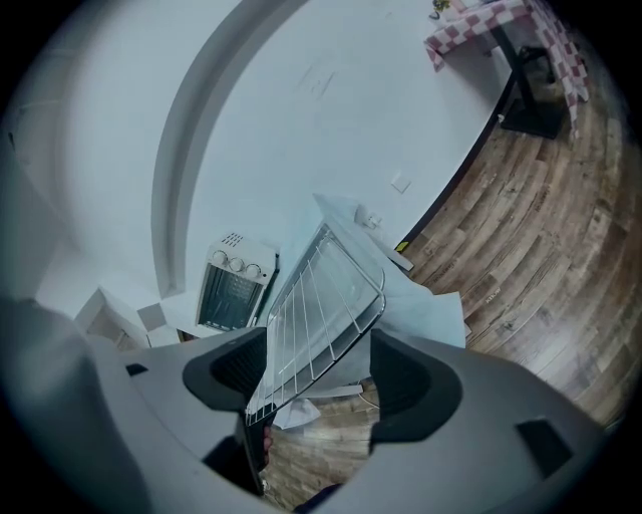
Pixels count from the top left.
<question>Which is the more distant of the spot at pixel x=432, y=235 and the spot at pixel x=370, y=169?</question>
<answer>The spot at pixel x=432, y=235 is the more distant one.</answer>
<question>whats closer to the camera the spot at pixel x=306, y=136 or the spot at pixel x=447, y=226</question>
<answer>The nearer one is the spot at pixel x=306, y=136.</answer>
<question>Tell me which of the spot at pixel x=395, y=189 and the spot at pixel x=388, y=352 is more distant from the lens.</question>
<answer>I'd go with the spot at pixel x=395, y=189.</answer>
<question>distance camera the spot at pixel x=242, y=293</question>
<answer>The depth is 81.0cm.</answer>
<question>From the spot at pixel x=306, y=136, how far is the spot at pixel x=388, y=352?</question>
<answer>75.3cm or so.</answer>
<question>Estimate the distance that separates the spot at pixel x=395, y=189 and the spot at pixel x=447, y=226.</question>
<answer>Best guess: 38.9cm.</answer>
